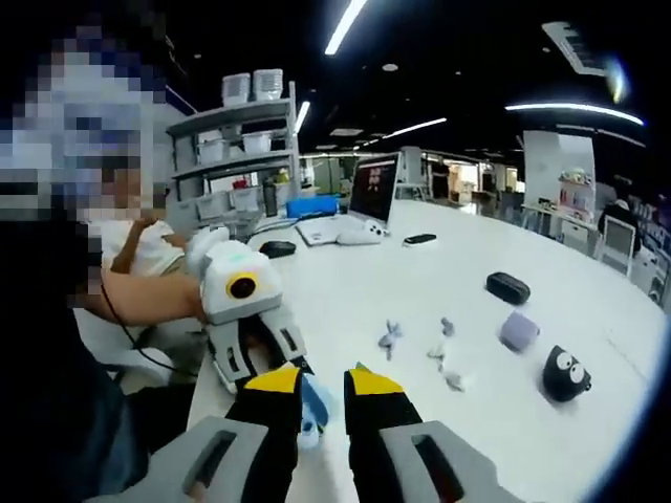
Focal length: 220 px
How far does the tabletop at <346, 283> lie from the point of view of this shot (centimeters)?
39.2 centimeters or so.

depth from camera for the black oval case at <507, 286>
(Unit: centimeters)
Approximately 27.6 centimeters.

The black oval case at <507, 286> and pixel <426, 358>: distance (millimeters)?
My estimate is 213 millimeters.

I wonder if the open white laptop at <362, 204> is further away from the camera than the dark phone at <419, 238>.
yes

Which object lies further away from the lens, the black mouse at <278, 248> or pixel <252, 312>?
The black mouse at <278, 248>, by depth.

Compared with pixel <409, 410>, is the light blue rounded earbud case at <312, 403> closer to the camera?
no

